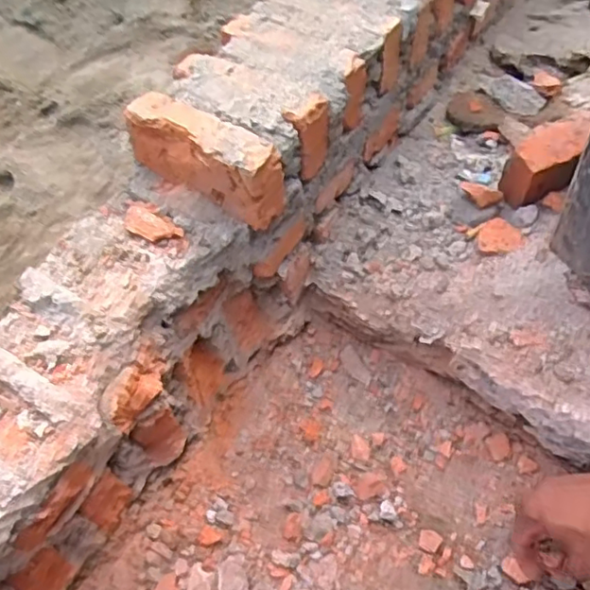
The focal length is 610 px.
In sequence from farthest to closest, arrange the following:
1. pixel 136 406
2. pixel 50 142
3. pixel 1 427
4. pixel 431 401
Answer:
pixel 50 142, pixel 431 401, pixel 136 406, pixel 1 427

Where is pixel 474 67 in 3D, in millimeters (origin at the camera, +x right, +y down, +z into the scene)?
(244, -310, 828)

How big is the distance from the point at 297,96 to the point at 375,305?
9.57 inches

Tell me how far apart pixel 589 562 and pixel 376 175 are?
461 millimetres

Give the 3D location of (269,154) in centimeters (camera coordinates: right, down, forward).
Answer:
(-2.1, -12.0, 51.9)

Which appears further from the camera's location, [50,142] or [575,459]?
[50,142]

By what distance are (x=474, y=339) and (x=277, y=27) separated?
37.4 cm

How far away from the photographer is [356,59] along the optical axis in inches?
23.12

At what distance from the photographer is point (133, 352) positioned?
0.542 m

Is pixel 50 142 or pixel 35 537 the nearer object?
pixel 35 537

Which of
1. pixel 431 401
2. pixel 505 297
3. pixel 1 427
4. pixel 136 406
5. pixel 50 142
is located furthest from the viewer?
pixel 50 142

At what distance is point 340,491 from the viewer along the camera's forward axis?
25.06 inches

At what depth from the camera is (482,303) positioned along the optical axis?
0.617 metres

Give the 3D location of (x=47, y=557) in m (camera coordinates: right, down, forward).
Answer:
(-0.212, 0.225, 0.523)

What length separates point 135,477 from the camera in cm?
59.0

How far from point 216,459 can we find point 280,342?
0.149m

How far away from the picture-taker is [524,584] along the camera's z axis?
58.4 cm

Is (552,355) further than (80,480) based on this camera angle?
Yes

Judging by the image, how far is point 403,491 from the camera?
0.639m

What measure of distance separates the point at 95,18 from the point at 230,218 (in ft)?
2.180

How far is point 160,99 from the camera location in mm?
568

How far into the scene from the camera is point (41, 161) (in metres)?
0.841

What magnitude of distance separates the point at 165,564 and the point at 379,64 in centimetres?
54.4
